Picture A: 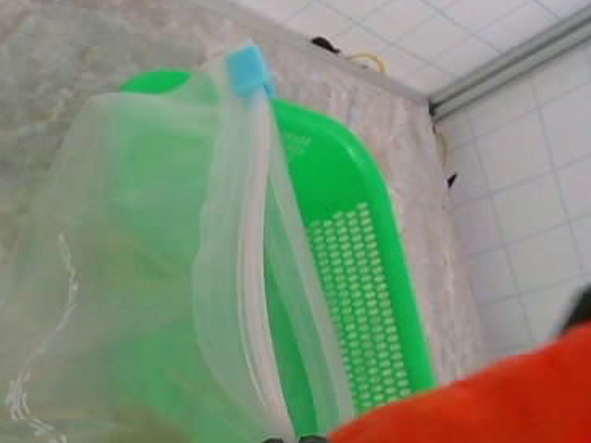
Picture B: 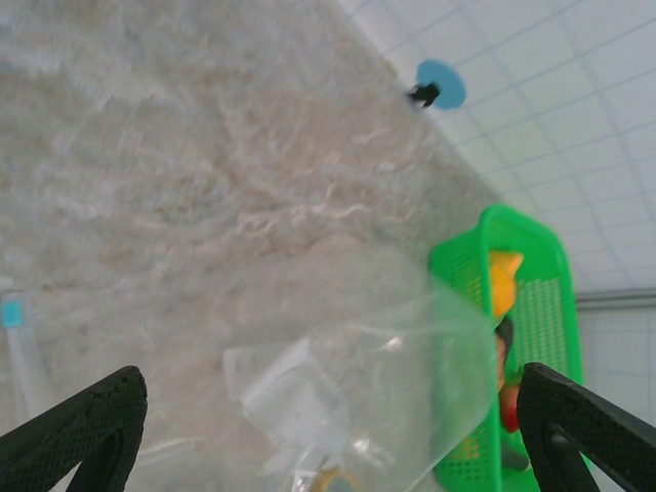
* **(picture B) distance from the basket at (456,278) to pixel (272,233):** 24.0 cm
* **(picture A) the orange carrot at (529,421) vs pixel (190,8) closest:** The orange carrot at (529,421)
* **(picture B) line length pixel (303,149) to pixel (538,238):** 36.5 cm
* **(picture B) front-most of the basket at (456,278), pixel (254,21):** Pixel (254,21)
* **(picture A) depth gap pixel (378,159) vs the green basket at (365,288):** 21.6 cm
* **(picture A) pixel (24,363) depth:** 34.9 cm
